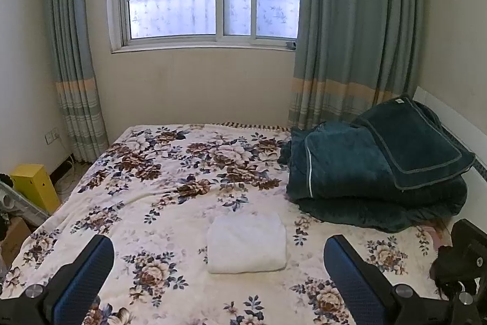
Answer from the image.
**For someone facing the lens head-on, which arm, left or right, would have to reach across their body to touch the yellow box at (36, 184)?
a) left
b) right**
a

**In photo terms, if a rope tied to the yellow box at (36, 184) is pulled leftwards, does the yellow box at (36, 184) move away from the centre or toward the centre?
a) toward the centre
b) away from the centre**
b

